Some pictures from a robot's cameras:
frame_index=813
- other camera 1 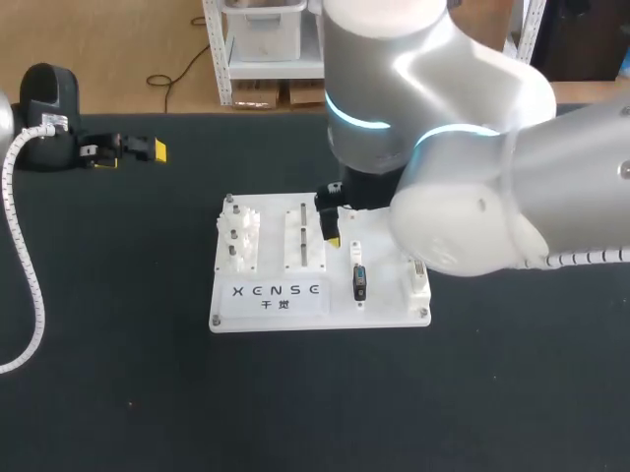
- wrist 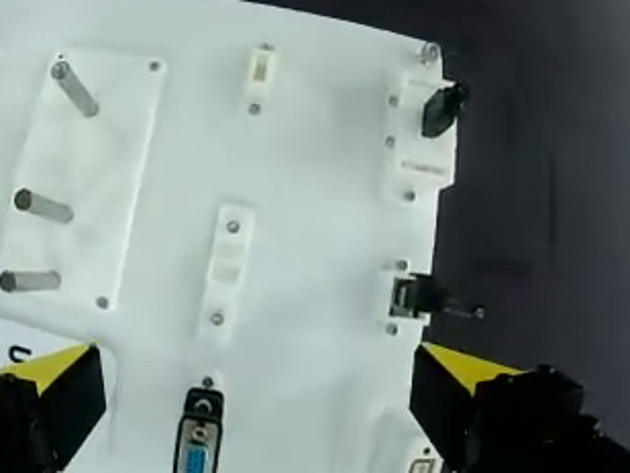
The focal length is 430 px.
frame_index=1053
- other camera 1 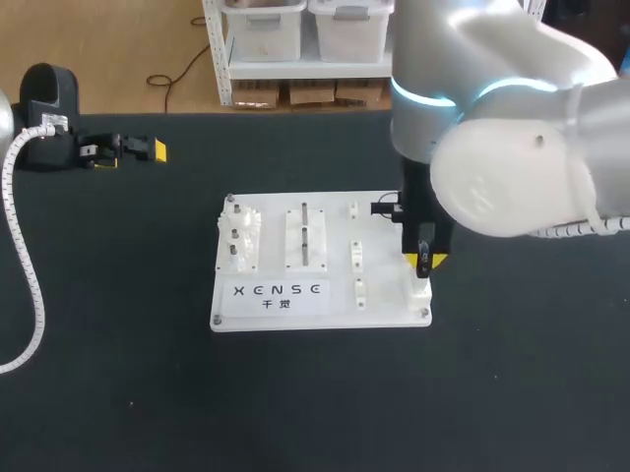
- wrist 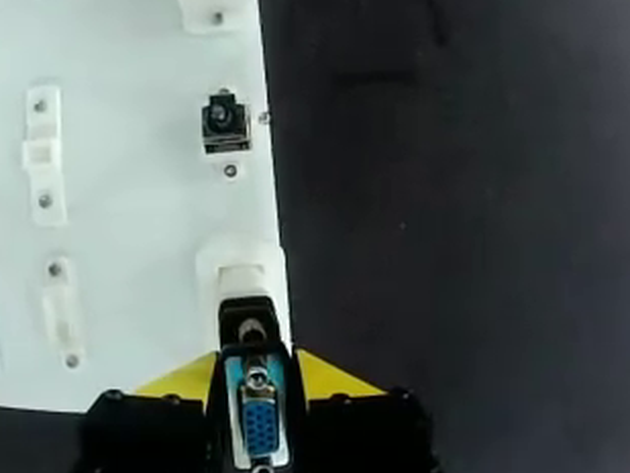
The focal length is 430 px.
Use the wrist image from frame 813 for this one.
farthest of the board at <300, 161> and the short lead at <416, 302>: The board.
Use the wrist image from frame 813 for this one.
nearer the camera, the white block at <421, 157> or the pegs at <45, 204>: The pegs.
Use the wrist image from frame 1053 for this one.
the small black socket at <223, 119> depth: 0.14 m.
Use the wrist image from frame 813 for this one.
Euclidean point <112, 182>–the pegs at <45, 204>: 0.04 m.
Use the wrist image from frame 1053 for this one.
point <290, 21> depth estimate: 0.17 m.
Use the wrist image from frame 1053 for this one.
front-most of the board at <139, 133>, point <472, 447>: The board at <139, 133>.
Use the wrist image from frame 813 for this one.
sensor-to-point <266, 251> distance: 0.19 m.
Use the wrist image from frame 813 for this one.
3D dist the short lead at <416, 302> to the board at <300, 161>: 0.08 m.
